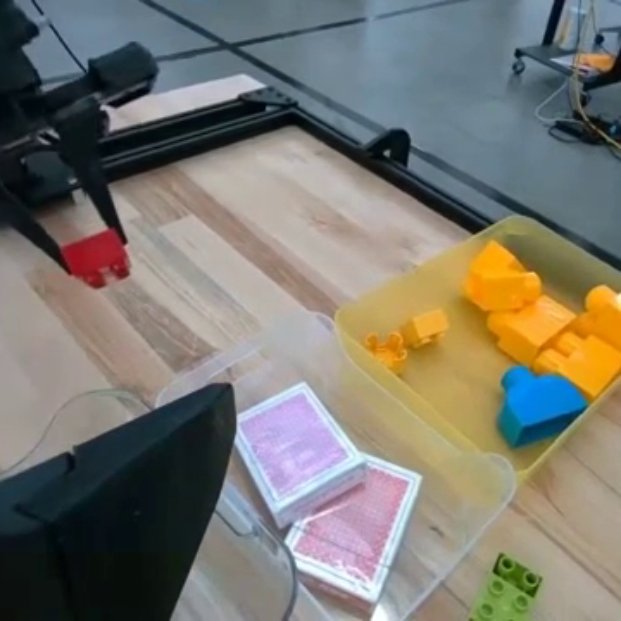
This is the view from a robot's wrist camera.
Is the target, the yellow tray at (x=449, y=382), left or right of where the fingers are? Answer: Going by the photo, right.
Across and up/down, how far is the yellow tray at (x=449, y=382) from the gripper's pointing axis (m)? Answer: The gripper should go 0.040 meters right and 0.171 meters down.
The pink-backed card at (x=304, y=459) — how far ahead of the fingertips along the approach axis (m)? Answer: Around 0.218 meters to go.
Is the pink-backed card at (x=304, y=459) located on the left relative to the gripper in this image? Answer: yep
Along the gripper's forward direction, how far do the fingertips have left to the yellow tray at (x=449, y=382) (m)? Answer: It's 0.339 meters.
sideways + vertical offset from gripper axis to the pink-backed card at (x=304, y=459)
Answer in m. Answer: Move 0.068 meters left and 0.166 meters down.
